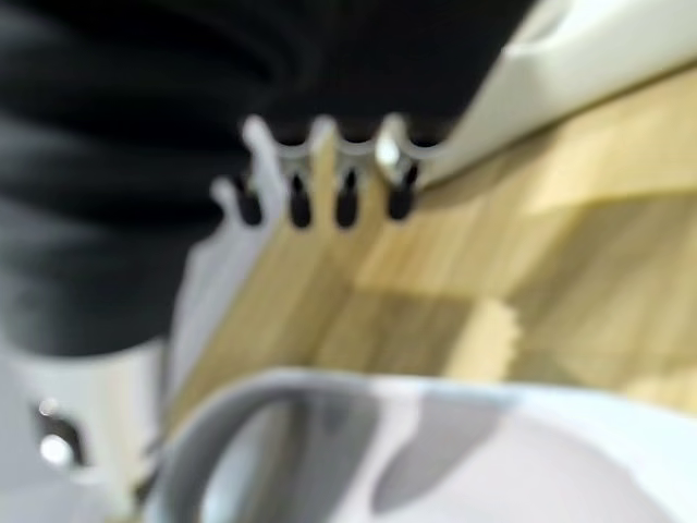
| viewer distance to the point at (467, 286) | 22.3 cm |
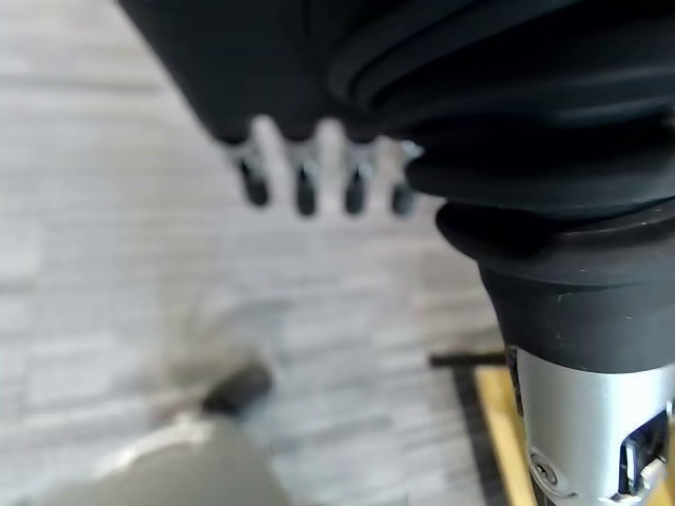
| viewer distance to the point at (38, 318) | 48.9 cm |
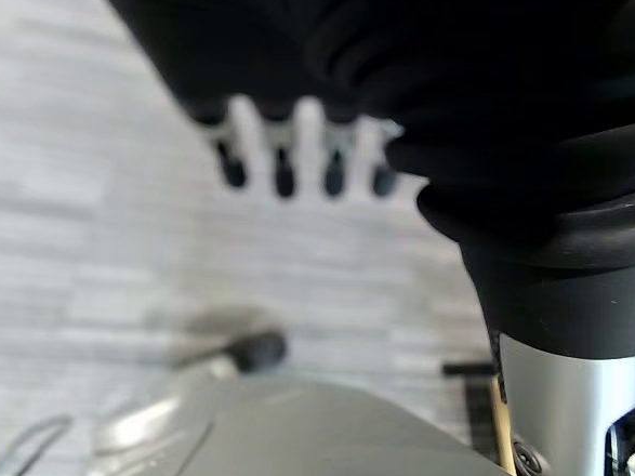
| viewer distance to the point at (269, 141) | 14.6 cm |
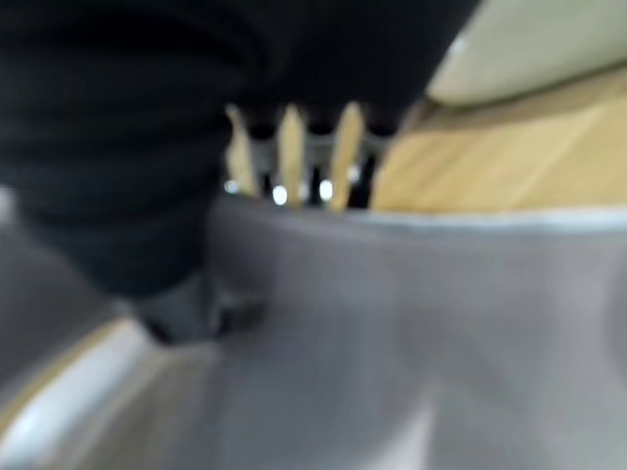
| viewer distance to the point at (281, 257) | 12.0 cm |
